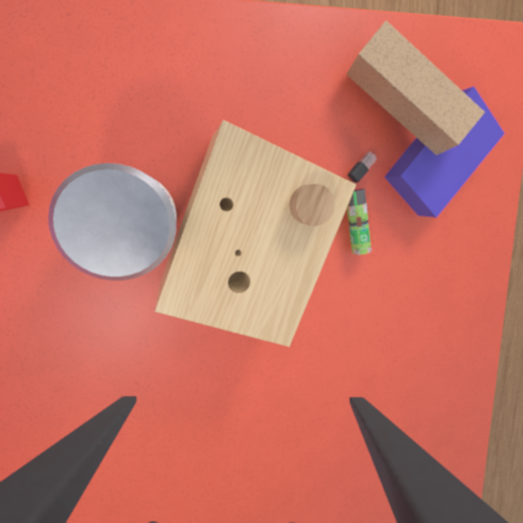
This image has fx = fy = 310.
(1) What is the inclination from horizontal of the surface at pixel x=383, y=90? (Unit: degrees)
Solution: 90°
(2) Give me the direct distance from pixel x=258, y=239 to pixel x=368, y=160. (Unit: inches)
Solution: 6.6 inches
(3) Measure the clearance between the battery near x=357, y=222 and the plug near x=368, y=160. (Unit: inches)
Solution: 0.3 inches
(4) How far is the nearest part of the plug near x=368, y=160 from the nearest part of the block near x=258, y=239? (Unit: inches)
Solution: 1.3 inches
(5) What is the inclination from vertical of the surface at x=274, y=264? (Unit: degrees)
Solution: 90°
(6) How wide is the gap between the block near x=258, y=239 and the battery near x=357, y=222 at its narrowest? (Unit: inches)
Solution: 1.0 inches
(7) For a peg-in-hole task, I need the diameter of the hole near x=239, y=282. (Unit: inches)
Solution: 0.8 inches
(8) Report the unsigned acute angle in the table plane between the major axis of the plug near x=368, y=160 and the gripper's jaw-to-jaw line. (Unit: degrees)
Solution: 48°
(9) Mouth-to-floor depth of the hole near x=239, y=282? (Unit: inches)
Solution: 1.3 inches
